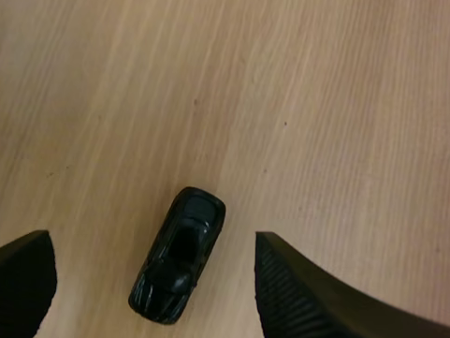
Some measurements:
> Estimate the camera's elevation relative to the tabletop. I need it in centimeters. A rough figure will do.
20 centimetres
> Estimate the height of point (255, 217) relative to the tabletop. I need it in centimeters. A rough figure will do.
0 centimetres
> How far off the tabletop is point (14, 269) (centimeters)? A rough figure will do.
10 centimetres
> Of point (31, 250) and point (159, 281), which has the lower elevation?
point (159, 281)
